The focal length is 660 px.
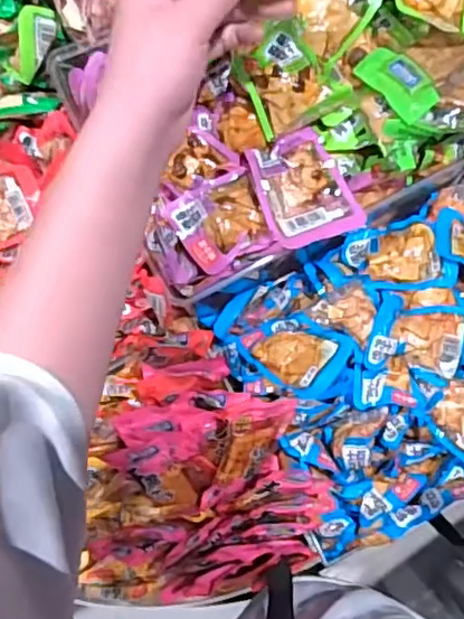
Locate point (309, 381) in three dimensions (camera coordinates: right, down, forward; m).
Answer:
(0.067, 0.062, 0.571)

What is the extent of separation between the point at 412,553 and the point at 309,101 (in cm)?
122.3

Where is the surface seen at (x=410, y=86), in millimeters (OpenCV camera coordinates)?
(134, -167, 493)

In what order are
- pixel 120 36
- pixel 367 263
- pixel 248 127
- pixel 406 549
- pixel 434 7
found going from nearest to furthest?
pixel 120 36 < pixel 434 7 < pixel 248 127 < pixel 367 263 < pixel 406 549

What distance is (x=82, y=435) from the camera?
384 mm

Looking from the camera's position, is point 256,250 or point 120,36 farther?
point 256,250

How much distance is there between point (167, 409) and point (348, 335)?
169 mm

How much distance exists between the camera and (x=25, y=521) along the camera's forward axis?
34.0 centimetres

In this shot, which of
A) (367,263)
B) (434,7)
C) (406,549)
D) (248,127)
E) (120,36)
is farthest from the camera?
(406,549)

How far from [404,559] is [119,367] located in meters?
1.078

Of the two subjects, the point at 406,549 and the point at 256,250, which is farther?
the point at 406,549

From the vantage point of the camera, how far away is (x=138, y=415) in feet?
1.852

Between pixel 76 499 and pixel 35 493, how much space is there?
0.090 feet

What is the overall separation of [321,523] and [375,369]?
0.460 feet

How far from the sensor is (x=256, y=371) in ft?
1.983

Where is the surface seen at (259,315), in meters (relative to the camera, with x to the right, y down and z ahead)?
(0.025, 0.005, 0.592)

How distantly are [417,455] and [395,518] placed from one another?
0.207 feet

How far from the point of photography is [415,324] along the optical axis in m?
0.563

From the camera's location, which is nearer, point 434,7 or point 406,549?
point 434,7

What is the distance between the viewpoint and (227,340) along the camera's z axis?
2.002 feet

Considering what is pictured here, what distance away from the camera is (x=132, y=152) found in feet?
1.251

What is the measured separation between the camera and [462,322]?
0.565 meters

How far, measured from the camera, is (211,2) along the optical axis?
1.261 ft
